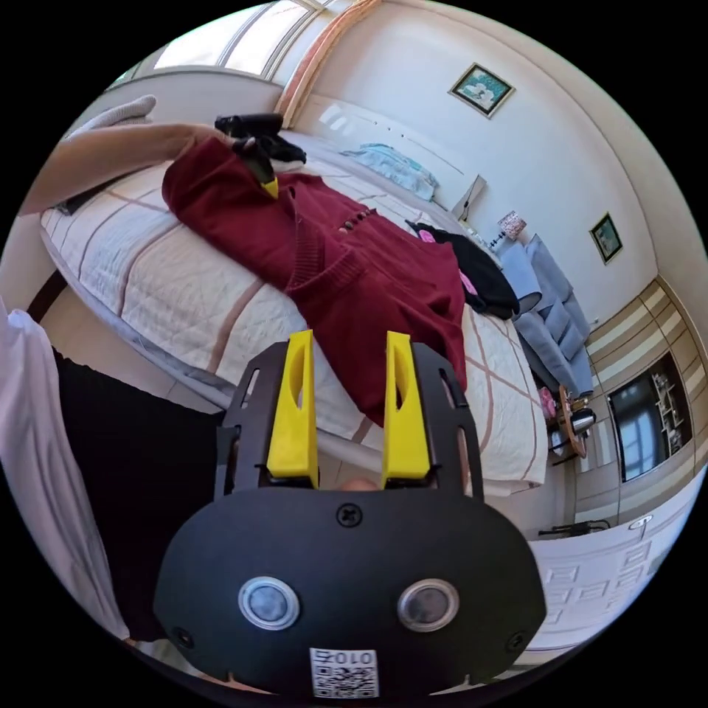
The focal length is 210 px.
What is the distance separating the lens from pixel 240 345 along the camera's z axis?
17.2 cm

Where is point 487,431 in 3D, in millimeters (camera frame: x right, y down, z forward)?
(174, 94, 224)

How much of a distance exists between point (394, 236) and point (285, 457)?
43.9 cm

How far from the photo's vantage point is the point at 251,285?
0.604ft

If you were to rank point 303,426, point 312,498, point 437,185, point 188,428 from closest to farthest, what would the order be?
point 312,498
point 303,426
point 188,428
point 437,185

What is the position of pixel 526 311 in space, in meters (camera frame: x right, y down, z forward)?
(1.302, -0.358, 1.199)

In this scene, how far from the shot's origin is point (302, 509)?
0.045 meters

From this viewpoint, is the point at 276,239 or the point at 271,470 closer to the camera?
the point at 271,470

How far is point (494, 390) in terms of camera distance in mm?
260

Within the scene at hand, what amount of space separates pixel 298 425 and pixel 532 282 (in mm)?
1736

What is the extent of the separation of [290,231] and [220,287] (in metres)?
0.104

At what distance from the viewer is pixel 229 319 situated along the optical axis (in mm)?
169

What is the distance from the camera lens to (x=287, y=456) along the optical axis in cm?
6.2

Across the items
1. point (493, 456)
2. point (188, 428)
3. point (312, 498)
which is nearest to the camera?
point (312, 498)

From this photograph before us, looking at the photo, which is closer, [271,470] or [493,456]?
[271,470]

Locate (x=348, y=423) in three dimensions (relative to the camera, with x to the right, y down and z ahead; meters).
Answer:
(-0.004, 0.063, 0.195)

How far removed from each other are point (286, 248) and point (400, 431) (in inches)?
8.31

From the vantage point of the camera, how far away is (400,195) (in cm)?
78.6

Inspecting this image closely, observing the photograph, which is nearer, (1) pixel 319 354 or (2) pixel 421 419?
(2) pixel 421 419

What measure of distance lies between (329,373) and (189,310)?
0.153 metres

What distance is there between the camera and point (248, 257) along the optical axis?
0.181 meters

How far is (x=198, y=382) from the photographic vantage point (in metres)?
0.191
